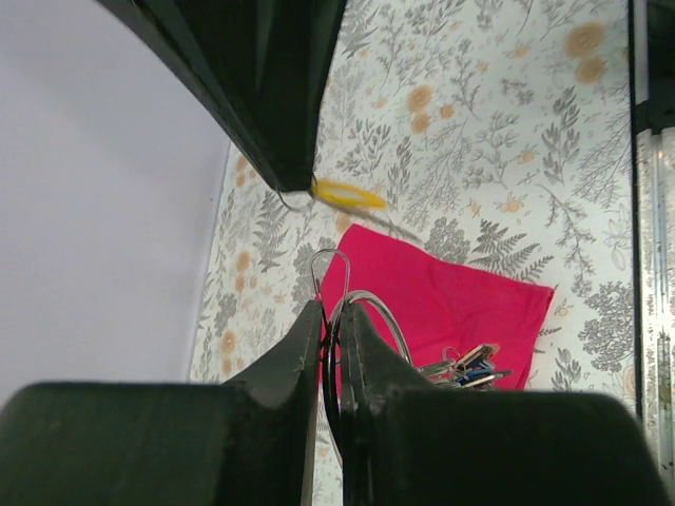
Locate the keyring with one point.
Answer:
[464, 369]

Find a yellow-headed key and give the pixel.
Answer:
(348, 194)

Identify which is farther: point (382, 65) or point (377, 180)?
point (382, 65)

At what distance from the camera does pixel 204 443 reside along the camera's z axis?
0.030 m

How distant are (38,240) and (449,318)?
2.062 feet

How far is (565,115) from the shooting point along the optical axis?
436 mm

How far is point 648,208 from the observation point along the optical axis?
1.215ft

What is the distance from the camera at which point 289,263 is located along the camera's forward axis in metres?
0.668

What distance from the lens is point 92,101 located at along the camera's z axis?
2.296 ft

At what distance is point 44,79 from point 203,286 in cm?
43.2

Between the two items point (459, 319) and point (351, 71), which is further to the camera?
point (351, 71)

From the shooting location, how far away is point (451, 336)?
446mm

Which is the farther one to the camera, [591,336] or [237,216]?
[237,216]

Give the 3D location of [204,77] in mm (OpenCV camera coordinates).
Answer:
(-41, -55, 124)

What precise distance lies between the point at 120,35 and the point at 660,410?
3.096ft

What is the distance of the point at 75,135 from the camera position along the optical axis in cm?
67.8

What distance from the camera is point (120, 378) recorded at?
28.47 inches

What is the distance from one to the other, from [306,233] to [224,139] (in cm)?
39.0

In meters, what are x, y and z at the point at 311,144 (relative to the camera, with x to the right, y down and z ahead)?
(-0.010, -0.042, 0.150)
